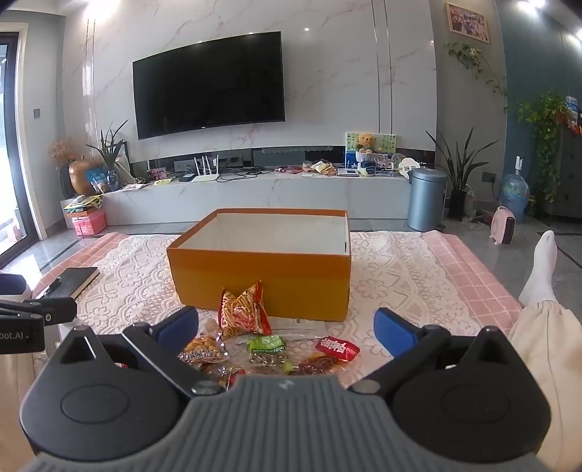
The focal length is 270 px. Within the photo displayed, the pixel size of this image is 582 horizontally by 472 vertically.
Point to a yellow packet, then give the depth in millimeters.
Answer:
(202, 350), 321 millimeters

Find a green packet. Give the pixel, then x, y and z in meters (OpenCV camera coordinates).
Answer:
[267, 344], at (-0.026, 0.135, 0.351)

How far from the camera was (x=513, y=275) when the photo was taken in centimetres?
111.4

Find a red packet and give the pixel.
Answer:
[336, 346]

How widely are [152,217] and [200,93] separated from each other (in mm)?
1017

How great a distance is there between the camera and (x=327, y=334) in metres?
0.39

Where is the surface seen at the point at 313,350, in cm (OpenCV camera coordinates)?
(3.7, 15.3, 37.0)

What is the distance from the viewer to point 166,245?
70.5 centimetres

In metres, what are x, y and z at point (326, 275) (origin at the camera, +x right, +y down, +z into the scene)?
(0.055, 0.043, 0.377)

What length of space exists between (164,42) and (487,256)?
2.74 m

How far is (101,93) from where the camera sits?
5.614ft

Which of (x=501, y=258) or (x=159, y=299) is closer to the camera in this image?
(x=159, y=299)

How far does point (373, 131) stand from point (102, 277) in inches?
75.10

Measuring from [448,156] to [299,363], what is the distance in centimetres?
211.3

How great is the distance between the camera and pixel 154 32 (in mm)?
1493

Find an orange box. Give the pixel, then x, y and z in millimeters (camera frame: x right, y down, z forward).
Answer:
[262, 276], at (-37, 47, 395)

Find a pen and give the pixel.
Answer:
[52,286]

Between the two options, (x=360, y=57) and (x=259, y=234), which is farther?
(x=360, y=57)

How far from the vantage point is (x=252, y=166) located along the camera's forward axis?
6.726 ft

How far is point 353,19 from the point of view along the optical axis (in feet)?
4.68

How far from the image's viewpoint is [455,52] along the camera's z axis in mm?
1434

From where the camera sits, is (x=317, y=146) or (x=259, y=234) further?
(x=317, y=146)
